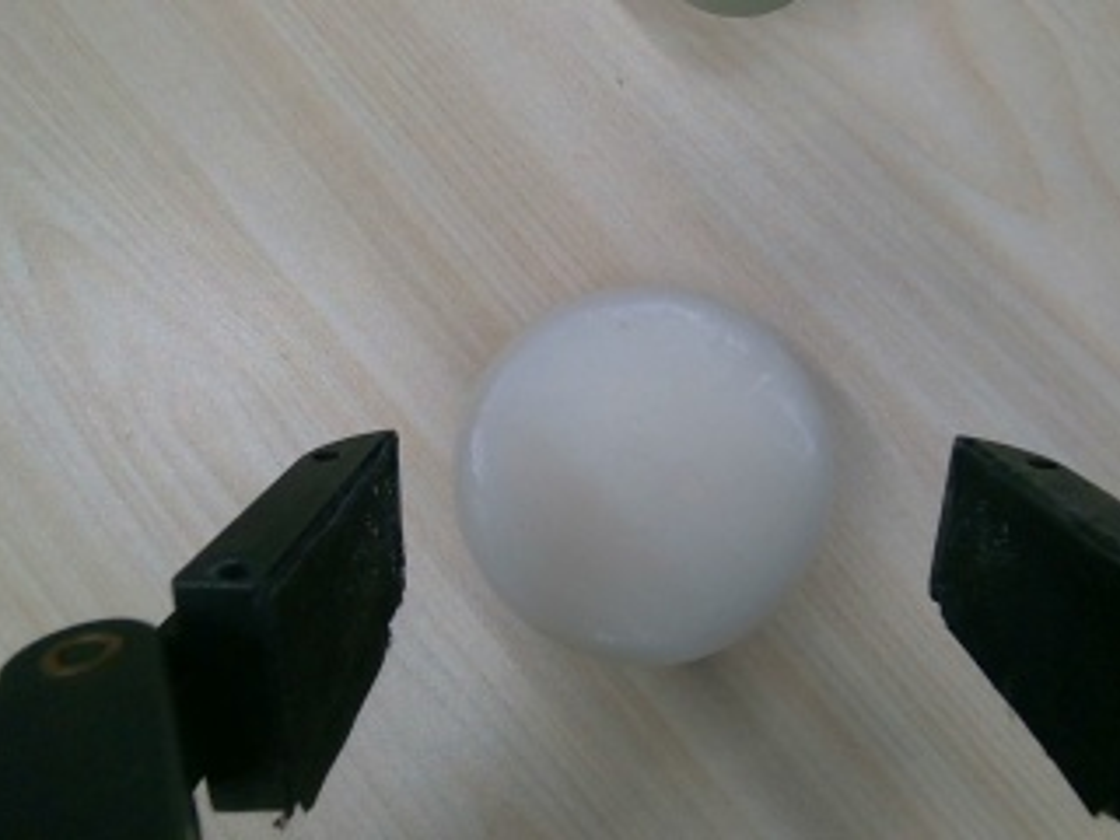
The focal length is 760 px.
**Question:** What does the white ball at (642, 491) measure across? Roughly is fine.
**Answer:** 6 cm

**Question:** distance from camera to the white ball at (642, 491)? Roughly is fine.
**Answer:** 12 cm

